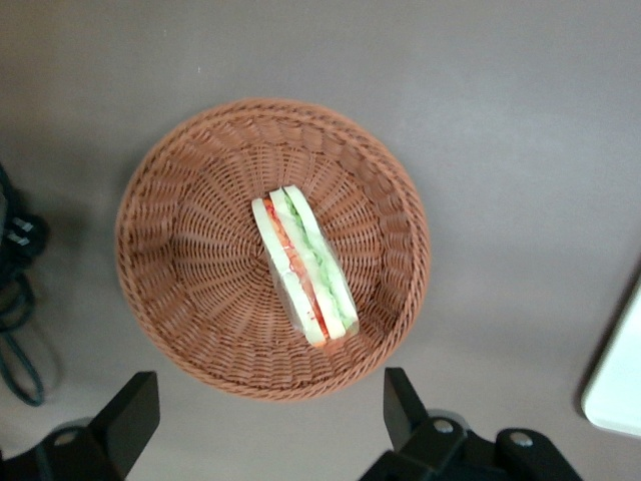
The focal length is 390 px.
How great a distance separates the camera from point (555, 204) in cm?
40.0

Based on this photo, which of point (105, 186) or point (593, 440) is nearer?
point (105, 186)

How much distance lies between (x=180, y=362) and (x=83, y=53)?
1.020 ft

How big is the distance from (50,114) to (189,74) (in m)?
0.145

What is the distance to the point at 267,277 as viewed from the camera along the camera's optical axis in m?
0.400

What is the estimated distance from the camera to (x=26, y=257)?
1.307ft

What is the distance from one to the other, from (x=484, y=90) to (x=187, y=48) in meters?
0.285

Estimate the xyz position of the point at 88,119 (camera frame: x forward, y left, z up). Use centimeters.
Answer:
(38.1, 23.2, 12.4)

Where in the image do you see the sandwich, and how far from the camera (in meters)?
(305, 265), 0.322 meters

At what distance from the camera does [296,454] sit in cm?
47.9

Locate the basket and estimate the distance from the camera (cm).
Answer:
(180,301), 40.9 cm

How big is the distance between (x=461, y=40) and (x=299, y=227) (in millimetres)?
232

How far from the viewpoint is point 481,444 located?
0.106 meters

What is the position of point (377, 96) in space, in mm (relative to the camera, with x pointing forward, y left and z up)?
(374, -52, 144)

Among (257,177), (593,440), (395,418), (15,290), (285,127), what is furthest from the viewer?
(593,440)

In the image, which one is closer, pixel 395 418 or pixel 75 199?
pixel 395 418

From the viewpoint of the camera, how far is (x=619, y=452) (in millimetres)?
475

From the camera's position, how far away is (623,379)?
17.51 inches

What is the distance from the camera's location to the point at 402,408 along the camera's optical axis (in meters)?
0.118
